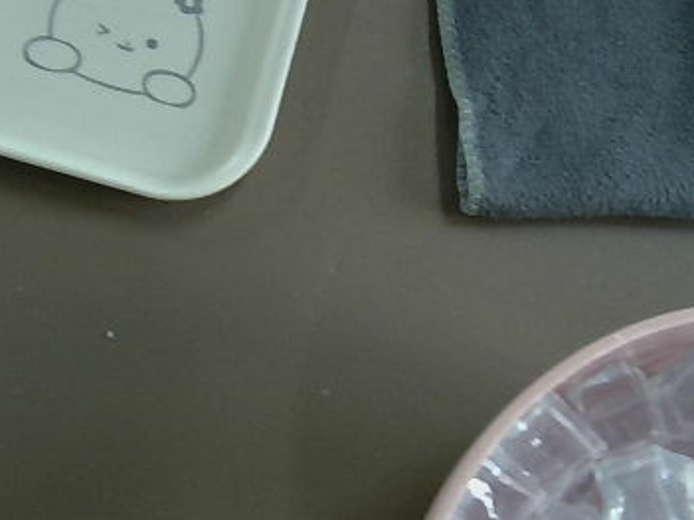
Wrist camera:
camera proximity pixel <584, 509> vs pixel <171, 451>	Pixel <584, 509>.
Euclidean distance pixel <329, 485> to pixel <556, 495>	87 mm.
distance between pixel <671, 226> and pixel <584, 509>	133 mm.
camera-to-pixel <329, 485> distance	307 mm.
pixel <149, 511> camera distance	298 mm.
